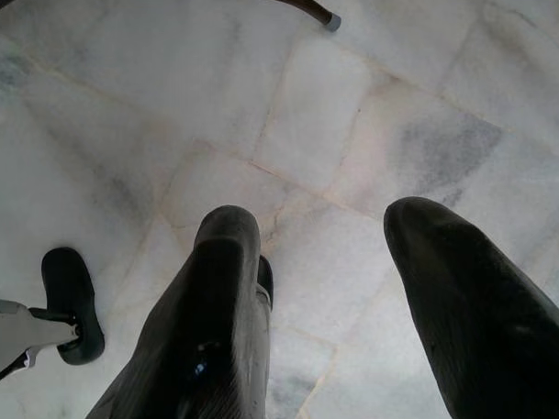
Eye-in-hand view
Q1. What distance separates pixel (356, 154) from pixel (262, 3), in mm? A rough figure will do.
A1. 313 mm

Q2. Tell me whether pixel (249, 227) is closer to the camera than pixel (119, 127). Reply YES or NO.
A2. YES

Q3. what is distance of pixel (262, 3) to the camera
Report lengths in mm. A rough figure will do.
A3. 644 mm

Q4. dist pixel (531, 107) to pixel (15, 232), in mm? A rough figure will do.
A4. 928 mm

Q5. What's the z-distance of pixel (15, 232) from the camera, in mm? A rough figure will do.
A5. 629 mm

